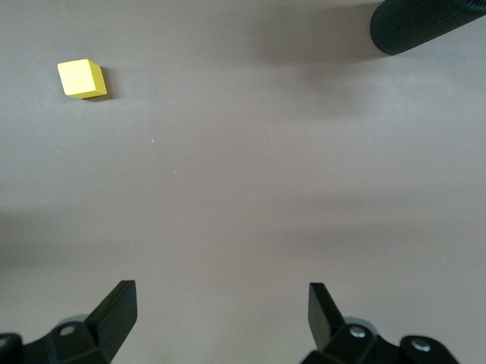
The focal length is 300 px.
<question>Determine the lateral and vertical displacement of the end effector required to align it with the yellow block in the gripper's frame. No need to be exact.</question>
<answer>Left by 0.24 m and up by 0.19 m</answer>
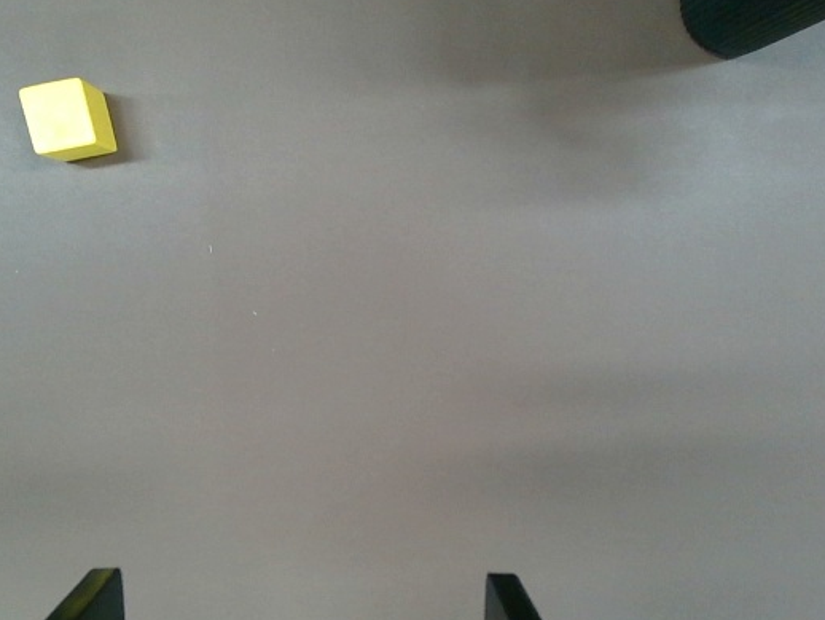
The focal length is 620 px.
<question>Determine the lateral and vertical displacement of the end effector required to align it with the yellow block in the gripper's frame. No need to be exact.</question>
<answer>Left by 0.20 m and up by 0.22 m</answer>
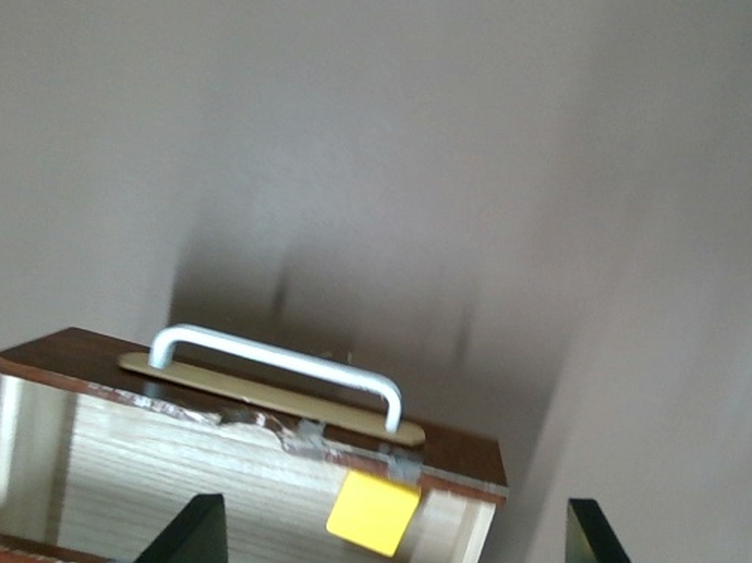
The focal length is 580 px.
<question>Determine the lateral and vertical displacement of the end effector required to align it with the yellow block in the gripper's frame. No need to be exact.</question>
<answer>Left by 0.03 m and down by 0.11 m</answer>
